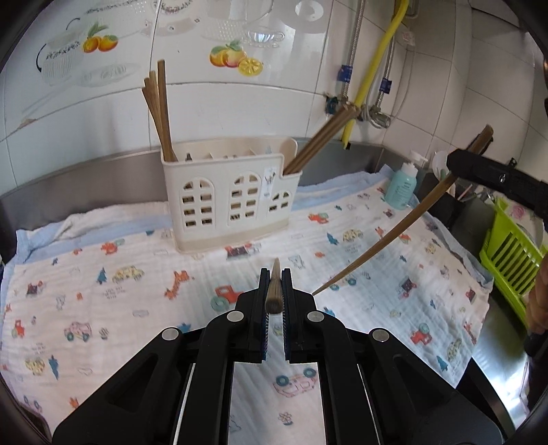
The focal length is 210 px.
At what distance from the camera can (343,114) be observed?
0.691 feet

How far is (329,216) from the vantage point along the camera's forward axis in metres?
0.419

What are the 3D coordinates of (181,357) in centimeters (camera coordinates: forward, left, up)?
(6.0, 3.5, -5.0)

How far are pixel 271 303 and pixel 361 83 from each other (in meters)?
0.552

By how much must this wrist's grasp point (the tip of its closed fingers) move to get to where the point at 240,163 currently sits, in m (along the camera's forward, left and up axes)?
(0.106, 0.041, 0.102)

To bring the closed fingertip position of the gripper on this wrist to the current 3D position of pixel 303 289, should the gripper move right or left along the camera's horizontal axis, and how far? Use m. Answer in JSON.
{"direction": "right", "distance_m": 0.036}

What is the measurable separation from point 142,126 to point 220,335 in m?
0.354

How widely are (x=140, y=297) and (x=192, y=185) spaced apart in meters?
0.156

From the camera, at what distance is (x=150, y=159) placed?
0.964 feet

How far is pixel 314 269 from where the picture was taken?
0.994 ft

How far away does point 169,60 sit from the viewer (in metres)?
0.228

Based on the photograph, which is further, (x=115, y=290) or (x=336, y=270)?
(x=336, y=270)

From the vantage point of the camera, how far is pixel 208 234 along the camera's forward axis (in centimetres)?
28.6

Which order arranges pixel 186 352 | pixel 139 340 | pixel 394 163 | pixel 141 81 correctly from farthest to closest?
pixel 394 163, pixel 141 81, pixel 139 340, pixel 186 352

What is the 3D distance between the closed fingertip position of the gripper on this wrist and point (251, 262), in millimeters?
170

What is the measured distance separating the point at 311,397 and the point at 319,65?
1.808 feet

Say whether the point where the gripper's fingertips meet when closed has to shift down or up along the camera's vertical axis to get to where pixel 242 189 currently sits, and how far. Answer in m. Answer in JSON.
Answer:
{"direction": "up", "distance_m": 0.075}

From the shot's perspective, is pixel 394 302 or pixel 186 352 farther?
pixel 394 302

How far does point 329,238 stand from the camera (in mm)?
365

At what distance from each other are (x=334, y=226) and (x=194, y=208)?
0.855 ft

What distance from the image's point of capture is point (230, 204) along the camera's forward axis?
0.270 meters

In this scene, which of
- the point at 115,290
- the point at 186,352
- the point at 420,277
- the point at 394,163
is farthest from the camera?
the point at 394,163

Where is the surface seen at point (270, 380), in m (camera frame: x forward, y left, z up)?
(0.171, 0.007, -0.163)

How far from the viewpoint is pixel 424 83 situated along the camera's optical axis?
401mm

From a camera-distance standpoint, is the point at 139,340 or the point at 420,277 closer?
the point at 139,340

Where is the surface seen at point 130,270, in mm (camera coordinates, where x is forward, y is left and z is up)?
(238, 203, -69)

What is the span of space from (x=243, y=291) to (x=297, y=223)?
173 mm
